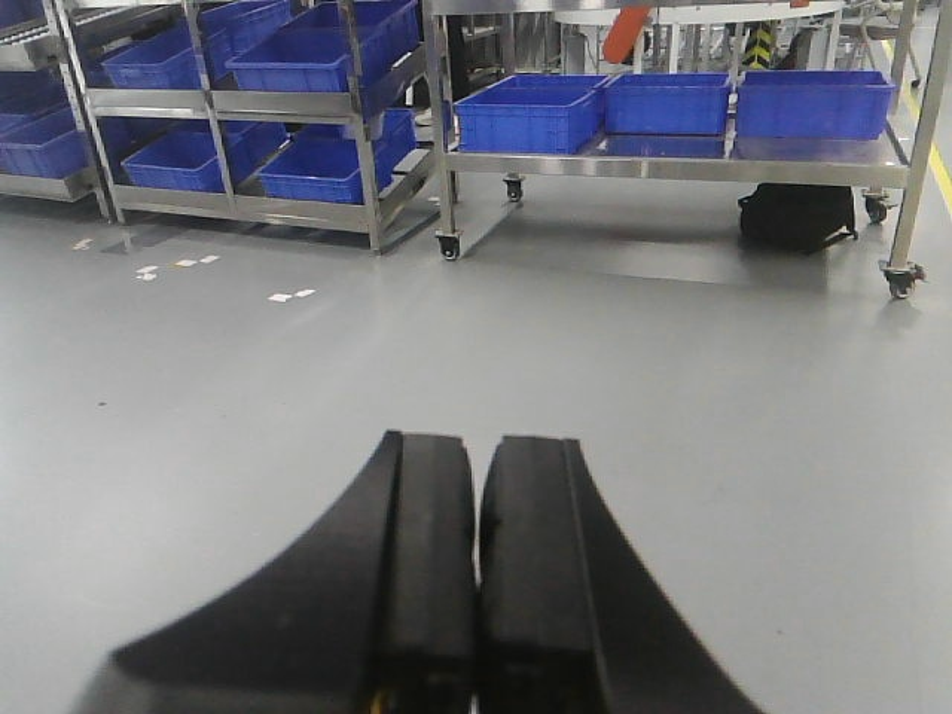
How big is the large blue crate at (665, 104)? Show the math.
Physical size ≈ 39.2 cm
Edges: (606, 104), (728, 104)
Size in the image = 728 - 606 = 122 px
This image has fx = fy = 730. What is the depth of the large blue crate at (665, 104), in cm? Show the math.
Distance = focal length * physical size / size in the image = 730 * 39.2 / 122 = 234.6 cm
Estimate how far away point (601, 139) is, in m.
2.47
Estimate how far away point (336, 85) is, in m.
2.42
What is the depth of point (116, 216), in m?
3.14
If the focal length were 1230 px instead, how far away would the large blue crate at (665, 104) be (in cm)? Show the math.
Distance = focal length * physical size / size in the image = 1230 * 39.2 / 122 = 395.2 cm
